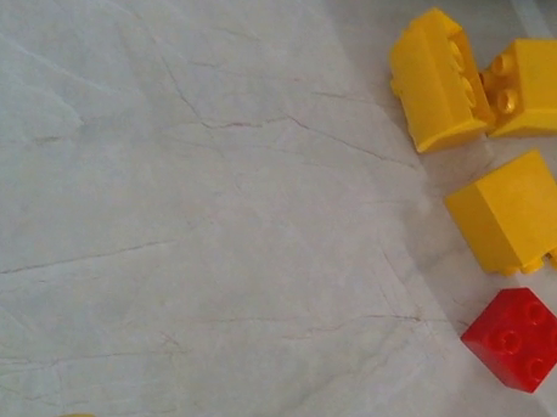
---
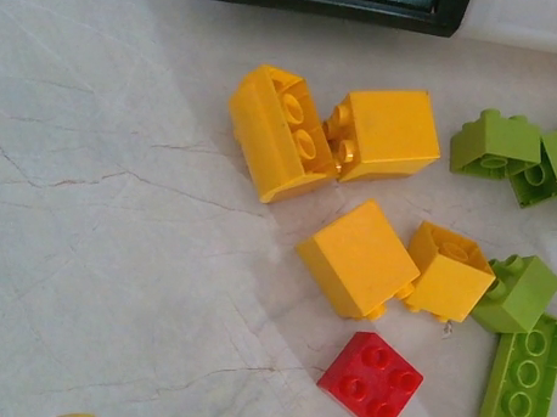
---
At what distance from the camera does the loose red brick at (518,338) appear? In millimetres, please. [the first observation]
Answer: 191 millimetres.
